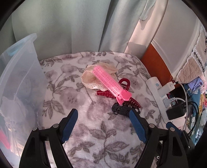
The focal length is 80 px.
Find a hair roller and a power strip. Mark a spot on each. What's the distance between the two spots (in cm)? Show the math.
Hair roller: pixel (111, 82), depth: about 17.2 cm
Power strip: pixel (155, 94), depth: about 23.4 cm
Offset across the image: about 16.8 cm
Depth offset = 23.4 - 17.2 = 6.2 cm
Distance = sqrt(offset across the image^2 + depth offset^2) = sqrt(16.8^2 + 6.2^2) = 17.9 cm
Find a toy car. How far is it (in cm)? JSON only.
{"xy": [124, 109], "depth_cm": 18.6}
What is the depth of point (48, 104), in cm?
18.1
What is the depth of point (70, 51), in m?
0.268
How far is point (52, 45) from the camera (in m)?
0.218
